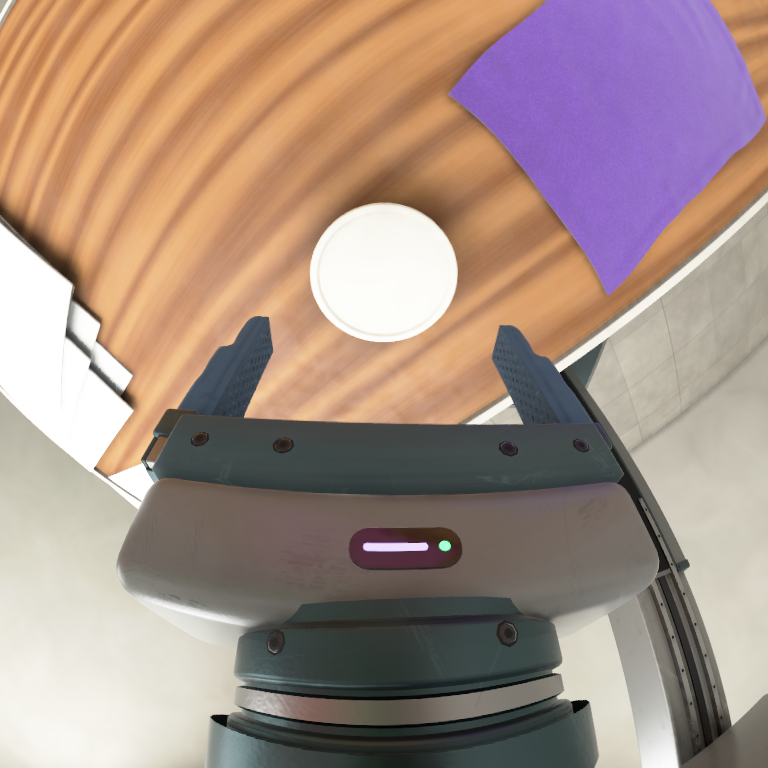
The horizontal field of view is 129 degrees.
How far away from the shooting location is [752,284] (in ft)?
3.03

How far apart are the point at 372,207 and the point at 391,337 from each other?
10.0 centimetres

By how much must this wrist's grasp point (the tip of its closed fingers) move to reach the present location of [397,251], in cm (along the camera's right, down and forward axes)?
(0.9, -6.9, 6.1)

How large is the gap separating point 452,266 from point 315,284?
9.9 cm

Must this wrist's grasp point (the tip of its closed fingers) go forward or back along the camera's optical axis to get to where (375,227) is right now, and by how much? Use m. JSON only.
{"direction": "forward", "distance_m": 0.051}

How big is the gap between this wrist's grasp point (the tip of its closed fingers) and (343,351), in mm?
158

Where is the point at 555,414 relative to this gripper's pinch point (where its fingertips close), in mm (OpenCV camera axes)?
(57, 33, -58)

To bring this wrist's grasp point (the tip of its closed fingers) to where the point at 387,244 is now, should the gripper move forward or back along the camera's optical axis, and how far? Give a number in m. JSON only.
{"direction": "forward", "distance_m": 0.058}

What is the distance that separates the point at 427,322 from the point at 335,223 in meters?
0.10

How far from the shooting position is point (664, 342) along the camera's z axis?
114.3 cm

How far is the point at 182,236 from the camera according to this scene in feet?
0.79

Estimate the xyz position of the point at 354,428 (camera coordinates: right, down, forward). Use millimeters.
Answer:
(-7, 10, 77)

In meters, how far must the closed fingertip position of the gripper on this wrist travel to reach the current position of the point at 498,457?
0.10

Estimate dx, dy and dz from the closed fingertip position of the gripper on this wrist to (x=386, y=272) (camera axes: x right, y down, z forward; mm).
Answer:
(1, -56, 71)

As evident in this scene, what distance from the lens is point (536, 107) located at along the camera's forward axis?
18.1 cm

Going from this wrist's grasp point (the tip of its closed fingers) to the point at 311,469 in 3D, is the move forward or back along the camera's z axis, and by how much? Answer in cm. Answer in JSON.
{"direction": "back", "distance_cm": 9.6}

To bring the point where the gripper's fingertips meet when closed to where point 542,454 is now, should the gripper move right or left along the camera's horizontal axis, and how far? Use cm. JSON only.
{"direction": "right", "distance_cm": 3.6}

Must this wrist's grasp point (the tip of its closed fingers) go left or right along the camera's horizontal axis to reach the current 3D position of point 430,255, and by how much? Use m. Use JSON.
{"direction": "right", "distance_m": 0.032}

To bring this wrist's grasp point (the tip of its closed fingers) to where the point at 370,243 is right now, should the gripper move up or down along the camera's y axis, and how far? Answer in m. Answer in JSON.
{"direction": "up", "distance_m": 0.073}

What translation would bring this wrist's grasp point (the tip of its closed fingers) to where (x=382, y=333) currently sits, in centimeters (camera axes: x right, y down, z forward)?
(-0.2, -1.6, 10.0)
